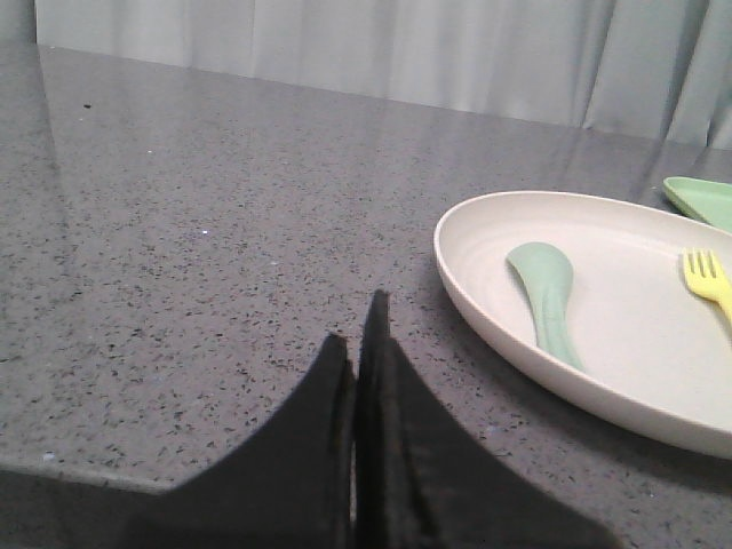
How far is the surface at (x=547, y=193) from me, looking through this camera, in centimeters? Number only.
37.8
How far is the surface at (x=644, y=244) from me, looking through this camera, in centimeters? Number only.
37.1
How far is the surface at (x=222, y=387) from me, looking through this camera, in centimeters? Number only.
21.7
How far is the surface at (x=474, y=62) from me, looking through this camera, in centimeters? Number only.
72.1
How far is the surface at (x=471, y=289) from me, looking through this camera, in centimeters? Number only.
30.4
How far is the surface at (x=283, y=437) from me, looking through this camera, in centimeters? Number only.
7.8
